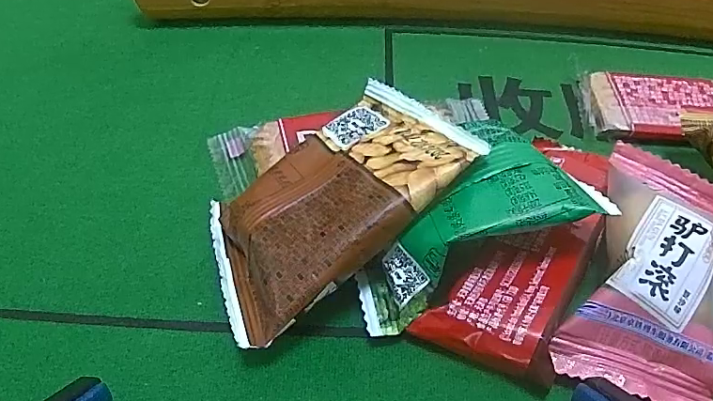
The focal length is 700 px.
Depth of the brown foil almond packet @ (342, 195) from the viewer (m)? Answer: 0.171 m
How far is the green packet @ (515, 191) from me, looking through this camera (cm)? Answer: 16.4 cm
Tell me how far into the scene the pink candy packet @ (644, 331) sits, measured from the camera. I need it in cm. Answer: 15.5 cm
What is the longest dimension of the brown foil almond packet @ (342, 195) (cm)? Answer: 7.1 cm
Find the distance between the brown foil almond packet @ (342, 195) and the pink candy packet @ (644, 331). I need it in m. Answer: 0.080 m
